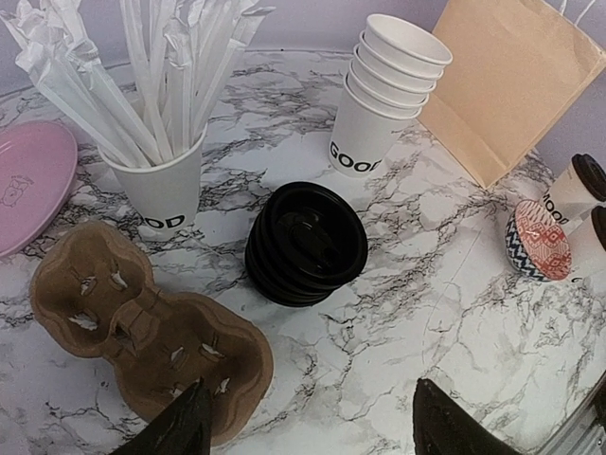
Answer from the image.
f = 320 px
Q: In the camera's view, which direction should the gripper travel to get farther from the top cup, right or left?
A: left
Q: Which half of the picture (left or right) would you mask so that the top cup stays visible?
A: left
